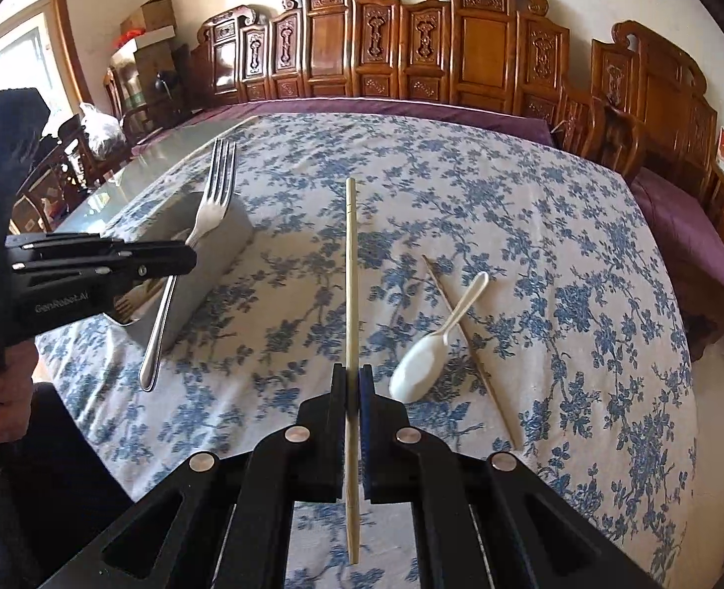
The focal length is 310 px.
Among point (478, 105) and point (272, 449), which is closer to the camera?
point (272, 449)

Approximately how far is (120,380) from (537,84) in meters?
1.454

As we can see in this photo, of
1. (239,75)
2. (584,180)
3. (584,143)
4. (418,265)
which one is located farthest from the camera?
(239,75)

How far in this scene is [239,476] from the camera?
6.8 centimetres

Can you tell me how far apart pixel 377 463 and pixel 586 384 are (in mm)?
244

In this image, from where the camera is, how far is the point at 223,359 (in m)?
0.257

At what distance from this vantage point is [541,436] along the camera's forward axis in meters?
0.191

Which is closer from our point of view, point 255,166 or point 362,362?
point 362,362

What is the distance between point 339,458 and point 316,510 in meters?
0.147

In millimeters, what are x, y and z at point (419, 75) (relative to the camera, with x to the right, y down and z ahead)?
(252, -921, 1035)

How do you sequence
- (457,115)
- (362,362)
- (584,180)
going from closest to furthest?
(362,362)
(584,180)
(457,115)

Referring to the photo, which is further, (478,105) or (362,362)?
(478,105)

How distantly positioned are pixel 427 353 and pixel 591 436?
0.166 metres

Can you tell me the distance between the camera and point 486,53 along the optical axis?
859mm

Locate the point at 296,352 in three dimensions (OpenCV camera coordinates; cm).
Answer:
(-5.6, 5.0, 25.8)

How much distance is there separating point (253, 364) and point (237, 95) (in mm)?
1801

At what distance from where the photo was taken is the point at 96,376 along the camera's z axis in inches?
9.62

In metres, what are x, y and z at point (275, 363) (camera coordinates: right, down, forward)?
(-0.074, 0.059, 0.252)

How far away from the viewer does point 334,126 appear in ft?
1.978

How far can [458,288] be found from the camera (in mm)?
292

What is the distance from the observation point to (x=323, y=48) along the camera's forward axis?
3.601ft

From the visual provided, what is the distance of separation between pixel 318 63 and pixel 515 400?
61.45 inches

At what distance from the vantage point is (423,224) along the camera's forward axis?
35.8 cm
